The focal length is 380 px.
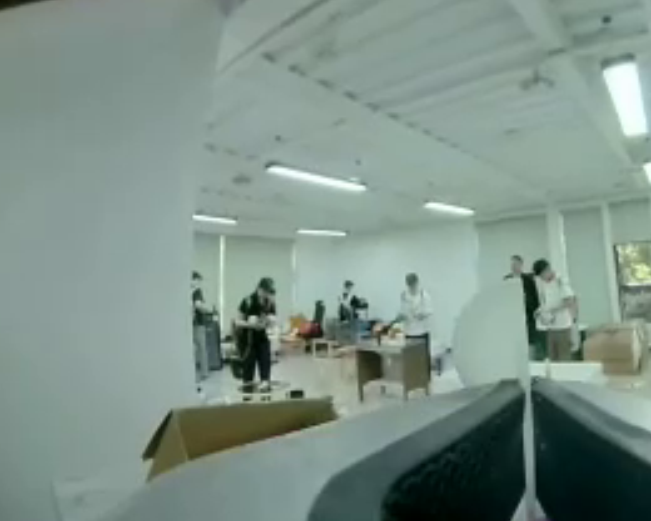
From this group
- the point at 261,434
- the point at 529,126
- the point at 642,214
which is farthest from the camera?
the point at 642,214

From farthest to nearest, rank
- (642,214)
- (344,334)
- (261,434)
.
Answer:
(344,334) → (642,214) → (261,434)

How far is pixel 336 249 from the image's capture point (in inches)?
230.04

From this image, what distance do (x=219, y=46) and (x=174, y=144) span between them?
0.471 meters

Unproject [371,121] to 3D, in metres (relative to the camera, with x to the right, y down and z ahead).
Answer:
(0.328, -1.146, 3.083)

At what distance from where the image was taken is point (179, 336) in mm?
1609

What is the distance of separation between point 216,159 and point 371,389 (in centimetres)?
346.0

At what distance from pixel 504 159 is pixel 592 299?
2271 millimetres

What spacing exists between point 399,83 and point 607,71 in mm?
1497

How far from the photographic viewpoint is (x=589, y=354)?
404.1 cm

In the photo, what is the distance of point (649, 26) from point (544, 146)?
2279mm

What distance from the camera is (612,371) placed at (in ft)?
12.457

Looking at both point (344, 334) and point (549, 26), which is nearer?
point (549, 26)

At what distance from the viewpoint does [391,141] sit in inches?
138.50

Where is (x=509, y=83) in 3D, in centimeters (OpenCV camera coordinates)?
(120.7, -125.4, 225.6)

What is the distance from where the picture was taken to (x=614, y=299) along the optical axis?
3.850 meters

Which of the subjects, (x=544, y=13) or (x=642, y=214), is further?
(x=642, y=214)

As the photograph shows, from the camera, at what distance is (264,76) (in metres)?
2.424

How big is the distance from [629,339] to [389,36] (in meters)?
4.432

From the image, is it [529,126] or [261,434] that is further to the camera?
[529,126]

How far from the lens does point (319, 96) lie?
2721mm

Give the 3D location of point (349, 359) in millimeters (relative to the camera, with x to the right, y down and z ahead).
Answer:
(286, 1390, 5566)

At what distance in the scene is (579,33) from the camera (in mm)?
1565
